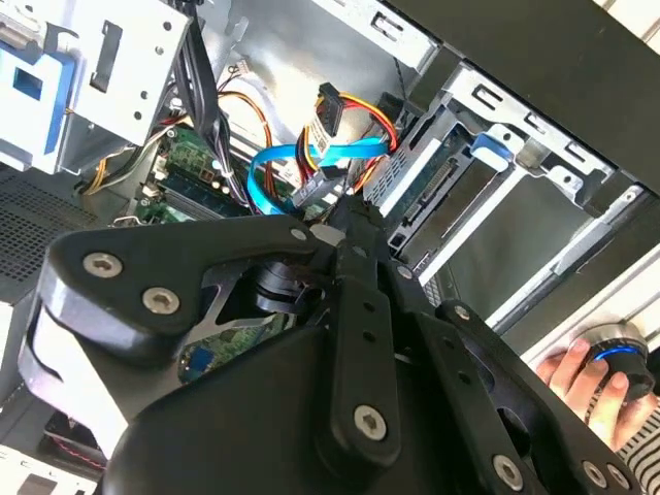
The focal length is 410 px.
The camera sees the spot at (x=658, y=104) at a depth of 150mm.
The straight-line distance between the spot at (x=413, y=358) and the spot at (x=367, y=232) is 54mm.
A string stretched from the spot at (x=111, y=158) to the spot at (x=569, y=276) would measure 349mm.
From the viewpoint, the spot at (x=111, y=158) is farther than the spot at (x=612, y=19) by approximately 211mm.
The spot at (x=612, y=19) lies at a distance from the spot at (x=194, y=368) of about 438mm.
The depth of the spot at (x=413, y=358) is 94mm.
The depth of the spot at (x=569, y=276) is 190mm.
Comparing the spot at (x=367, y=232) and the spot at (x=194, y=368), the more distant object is the spot at (x=194, y=368).
